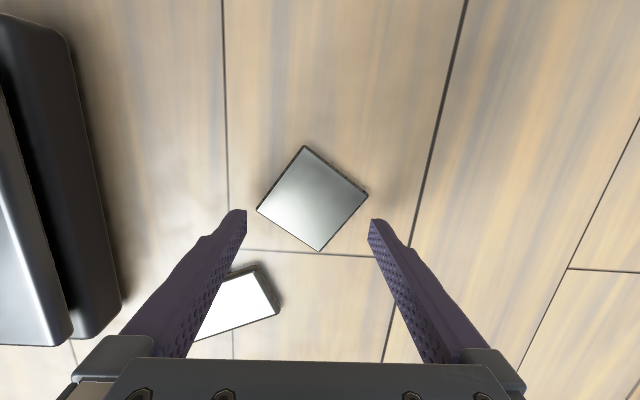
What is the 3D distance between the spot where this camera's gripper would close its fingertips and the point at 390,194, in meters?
0.065

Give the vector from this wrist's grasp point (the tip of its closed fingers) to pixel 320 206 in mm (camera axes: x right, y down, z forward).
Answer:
(8, -12, 14)

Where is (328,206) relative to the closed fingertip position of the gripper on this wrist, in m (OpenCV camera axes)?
(0.013, -0.012, 0.014)

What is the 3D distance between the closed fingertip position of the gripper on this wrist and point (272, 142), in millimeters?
61

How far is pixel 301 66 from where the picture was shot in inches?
6.10

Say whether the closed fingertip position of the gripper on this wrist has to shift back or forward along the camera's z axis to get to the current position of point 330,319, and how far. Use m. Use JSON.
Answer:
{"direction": "forward", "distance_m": 0.055}

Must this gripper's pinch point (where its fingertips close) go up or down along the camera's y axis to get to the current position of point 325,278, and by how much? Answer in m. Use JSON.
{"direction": "down", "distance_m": 0.048}

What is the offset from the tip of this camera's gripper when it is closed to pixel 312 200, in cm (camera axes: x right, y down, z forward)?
(0.2, -1.7, 1.2)

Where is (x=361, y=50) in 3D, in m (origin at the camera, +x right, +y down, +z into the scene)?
(0.025, -0.091, 0.153)

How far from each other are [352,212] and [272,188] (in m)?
0.060

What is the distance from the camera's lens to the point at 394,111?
0.544 ft

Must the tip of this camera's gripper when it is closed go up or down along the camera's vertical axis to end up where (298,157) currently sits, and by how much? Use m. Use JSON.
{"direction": "up", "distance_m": 0.045}

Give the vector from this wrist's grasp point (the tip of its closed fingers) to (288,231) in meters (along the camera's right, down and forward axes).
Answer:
(-0.016, 0.006, 0.020)

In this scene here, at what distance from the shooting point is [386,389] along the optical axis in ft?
0.171

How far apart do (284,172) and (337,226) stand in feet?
0.182

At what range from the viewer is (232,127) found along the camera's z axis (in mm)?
165

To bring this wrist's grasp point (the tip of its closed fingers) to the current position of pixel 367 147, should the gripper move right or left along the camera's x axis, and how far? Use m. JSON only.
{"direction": "right", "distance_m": 0.040}

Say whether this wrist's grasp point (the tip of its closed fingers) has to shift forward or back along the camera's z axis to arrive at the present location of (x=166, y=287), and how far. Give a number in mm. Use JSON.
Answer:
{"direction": "back", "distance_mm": 79}

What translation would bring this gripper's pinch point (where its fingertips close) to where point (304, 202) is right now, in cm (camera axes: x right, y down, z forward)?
(-0.4, -1.5, 1.2)

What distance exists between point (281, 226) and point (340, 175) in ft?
0.187
